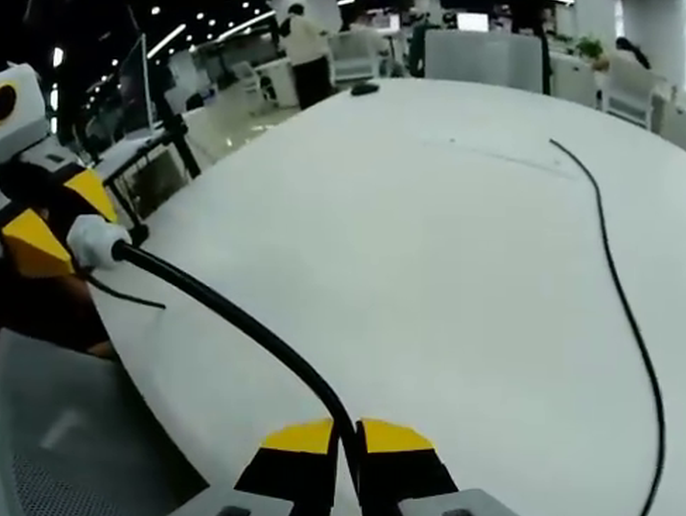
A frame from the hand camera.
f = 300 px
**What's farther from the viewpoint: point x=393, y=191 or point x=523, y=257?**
Point x=393, y=191 is more distant.

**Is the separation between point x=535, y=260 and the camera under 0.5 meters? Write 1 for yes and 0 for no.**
1

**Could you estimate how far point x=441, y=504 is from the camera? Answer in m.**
It's roughly 0.046 meters from the lens.

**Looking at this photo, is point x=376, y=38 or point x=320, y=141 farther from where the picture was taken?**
The more distant is point x=376, y=38.

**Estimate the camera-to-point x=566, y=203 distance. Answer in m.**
That's 0.324 meters.

